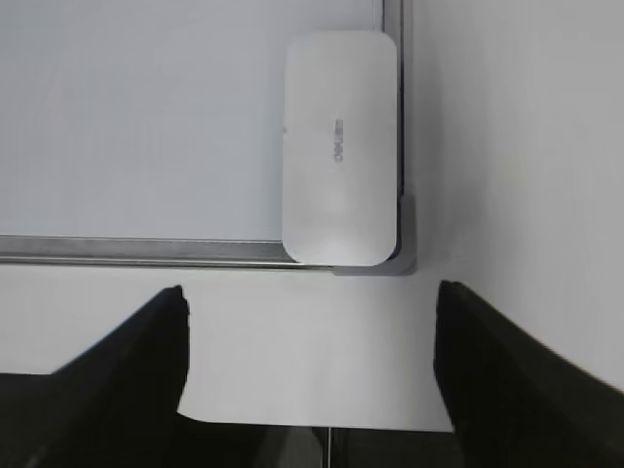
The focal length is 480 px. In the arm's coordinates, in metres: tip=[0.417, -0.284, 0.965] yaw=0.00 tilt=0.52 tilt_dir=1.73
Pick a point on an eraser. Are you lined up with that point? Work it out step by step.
Eraser: at (340, 146)
Spot straight below the gripper: (329, 282)
Offset right in the image: about 0.008 m
Offset up in the image: about 0.082 m
Image right, in the arm's axes = (cos(yaw), sin(yaw)) = (cos(0.00), sin(0.00)) = (1.000, 0.000)
Image up, in the arm's axes = (-sin(yaw), cos(yaw)) = (0.000, 1.000)
Move = offset right * image right + offset up * image up = 0.008 * (1.000, 0.000) + 0.082 * (0.000, 1.000) = (0.008, 0.082) m
New position = tip + move = (0.417, -0.284) + (0.008, 0.082) = (0.425, -0.202) m
Distance to move = sqrt(0.008^2 + 0.082^2) = 0.082 m
Lined up (within 0.02 m)? 0.082 >= 0.02, so no
